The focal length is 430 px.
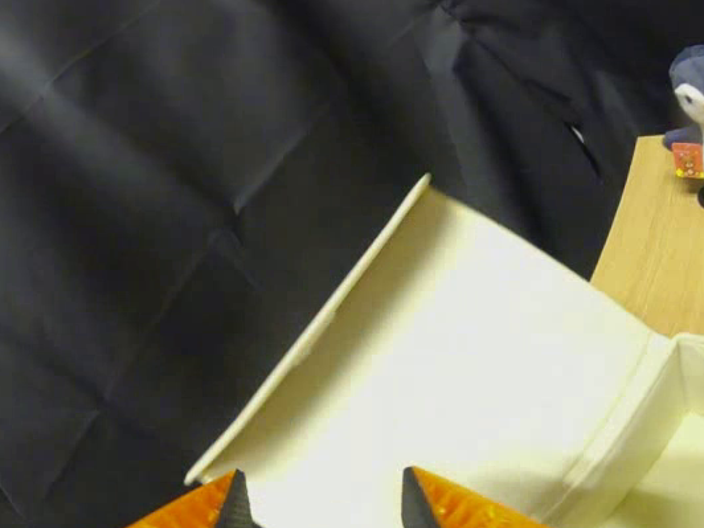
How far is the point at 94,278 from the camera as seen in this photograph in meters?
0.523

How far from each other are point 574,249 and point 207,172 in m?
0.807

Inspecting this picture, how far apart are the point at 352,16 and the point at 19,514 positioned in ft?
3.697

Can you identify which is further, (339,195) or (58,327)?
(339,195)

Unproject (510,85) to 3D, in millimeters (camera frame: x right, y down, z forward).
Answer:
(312, -404, 747)

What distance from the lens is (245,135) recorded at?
641 millimetres

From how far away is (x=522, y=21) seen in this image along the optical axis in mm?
642

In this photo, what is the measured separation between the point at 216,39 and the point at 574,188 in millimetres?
787

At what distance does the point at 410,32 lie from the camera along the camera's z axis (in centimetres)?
70.3

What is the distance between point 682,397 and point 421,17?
0.786m

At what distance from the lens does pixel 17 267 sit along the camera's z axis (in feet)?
1.534

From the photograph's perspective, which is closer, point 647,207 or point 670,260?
point 670,260

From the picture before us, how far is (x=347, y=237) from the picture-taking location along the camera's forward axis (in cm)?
71.8

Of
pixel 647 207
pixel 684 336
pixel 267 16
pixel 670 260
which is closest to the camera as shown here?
pixel 684 336

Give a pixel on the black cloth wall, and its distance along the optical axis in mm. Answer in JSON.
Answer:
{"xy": [32, 203], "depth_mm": 482}

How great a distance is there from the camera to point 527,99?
0.762 m

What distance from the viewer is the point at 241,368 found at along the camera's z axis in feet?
2.018

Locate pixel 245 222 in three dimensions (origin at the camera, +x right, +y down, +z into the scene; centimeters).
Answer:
(-15.8, -7.2, 63.5)
